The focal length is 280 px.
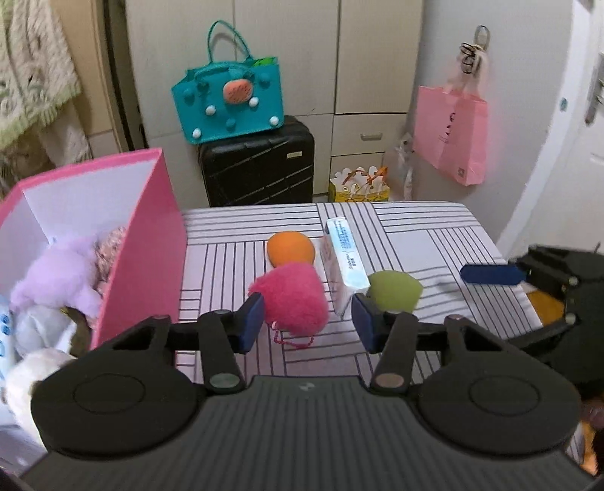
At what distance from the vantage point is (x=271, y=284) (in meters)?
0.21

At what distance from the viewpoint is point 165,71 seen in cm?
71.8

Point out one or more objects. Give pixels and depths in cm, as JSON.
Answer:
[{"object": "pink box", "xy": [144, 242], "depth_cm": 16.6}, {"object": "pink pompom", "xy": [293, 298], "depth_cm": 20.6}, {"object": "orange sponge", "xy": [290, 247], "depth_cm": 24.5}, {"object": "striped table", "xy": [434, 242], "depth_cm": 30.3}, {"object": "tissue pack", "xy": [345, 264], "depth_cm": 22.0}]

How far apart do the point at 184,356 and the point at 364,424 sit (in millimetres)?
197

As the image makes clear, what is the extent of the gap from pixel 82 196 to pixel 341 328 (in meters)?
0.28

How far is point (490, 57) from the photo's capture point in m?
0.57

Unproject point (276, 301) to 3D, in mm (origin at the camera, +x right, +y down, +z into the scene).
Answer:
(-21, 52, 207)

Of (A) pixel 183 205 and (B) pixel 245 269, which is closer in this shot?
(B) pixel 245 269

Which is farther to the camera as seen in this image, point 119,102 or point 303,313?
point 119,102

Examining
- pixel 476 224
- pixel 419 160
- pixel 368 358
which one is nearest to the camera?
pixel 368 358

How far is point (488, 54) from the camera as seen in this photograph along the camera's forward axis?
56.7cm

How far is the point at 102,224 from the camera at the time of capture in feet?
0.81

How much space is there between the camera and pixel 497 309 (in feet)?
0.76

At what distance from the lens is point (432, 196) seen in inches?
39.59

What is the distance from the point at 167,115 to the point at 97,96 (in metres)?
0.35

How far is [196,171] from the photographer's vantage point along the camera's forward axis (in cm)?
99.8

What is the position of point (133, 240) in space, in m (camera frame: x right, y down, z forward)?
(-0.104, 0.004, 0.148)

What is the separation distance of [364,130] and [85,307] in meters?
1.11
